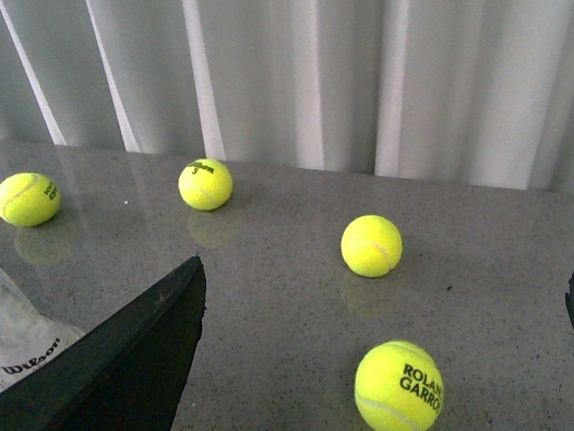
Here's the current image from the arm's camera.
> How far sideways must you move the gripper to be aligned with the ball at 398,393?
2.9 centimetres to the right or so.
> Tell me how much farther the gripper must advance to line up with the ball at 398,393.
Looks like 10.7 centimetres.
